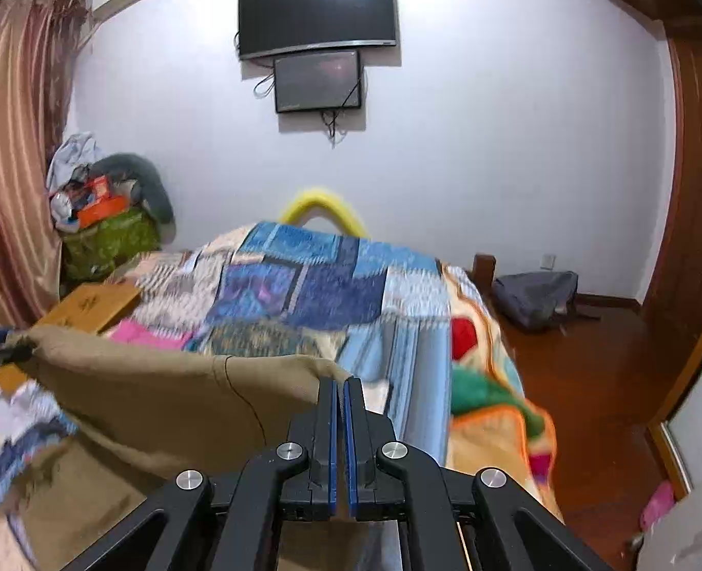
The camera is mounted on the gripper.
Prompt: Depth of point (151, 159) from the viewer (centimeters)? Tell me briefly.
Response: It's 149 cm away.

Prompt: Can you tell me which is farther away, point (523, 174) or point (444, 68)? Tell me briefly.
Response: Farther: point (523, 174)

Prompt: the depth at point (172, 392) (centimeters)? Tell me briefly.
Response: Roughly 14 cm.

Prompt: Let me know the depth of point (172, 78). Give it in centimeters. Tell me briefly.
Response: Close to 127 cm.

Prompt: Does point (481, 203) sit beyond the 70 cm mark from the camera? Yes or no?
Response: yes

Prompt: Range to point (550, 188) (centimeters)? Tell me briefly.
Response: 137 cm or so.

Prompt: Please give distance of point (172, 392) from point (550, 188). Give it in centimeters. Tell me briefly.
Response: Straight line: 177 cm.

